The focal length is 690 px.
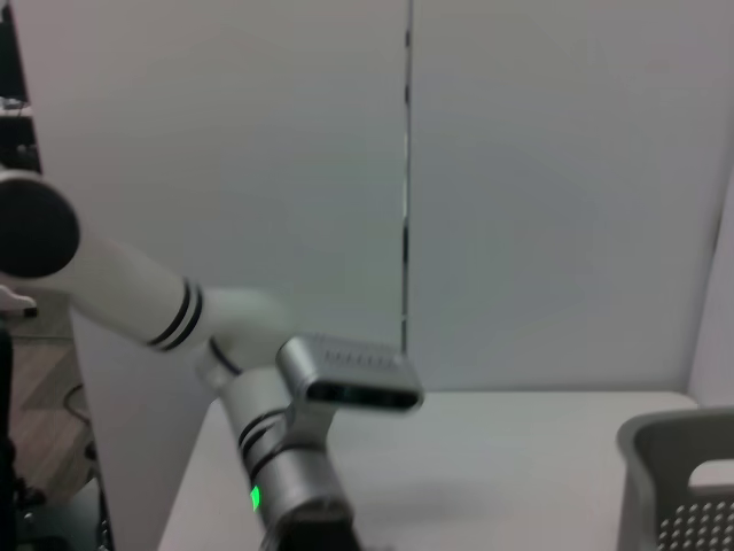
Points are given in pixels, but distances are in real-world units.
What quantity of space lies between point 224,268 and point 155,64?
22.5 cm

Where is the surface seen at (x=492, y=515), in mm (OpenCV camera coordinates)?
(109, 218, 644)

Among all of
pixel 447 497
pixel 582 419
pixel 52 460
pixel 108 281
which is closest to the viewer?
pixel 108 281

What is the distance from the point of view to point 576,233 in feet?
2.544

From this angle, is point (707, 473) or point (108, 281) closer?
point (108, 281)

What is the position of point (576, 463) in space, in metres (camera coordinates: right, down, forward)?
(0.207, 0.188, 0.717)

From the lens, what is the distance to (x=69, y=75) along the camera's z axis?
70.0 centimetres

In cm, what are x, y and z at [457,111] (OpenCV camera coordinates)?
(8.5, -17.2, 71.7)

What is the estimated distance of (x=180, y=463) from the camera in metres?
0.901

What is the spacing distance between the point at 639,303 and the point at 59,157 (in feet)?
2.164

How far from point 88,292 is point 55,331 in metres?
2.439

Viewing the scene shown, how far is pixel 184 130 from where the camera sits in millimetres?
722

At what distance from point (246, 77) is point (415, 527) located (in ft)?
1.519

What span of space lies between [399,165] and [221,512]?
1.273 ft

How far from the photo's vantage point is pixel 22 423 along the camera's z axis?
81.52 inches

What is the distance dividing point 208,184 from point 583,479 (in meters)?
0.490

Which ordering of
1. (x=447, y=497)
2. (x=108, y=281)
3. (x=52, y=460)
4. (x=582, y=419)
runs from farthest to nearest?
(x=52, y=460), (x=582, y=419), (x=447, y=497), (x=108, y=281)

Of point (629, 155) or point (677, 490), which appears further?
point (629, 155)

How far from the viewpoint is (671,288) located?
807 millimetres

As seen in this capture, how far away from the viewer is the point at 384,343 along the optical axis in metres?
0.827

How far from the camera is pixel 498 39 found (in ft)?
2.265

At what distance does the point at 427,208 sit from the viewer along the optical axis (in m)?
0.758

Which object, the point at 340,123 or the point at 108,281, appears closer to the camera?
the point at 108,281
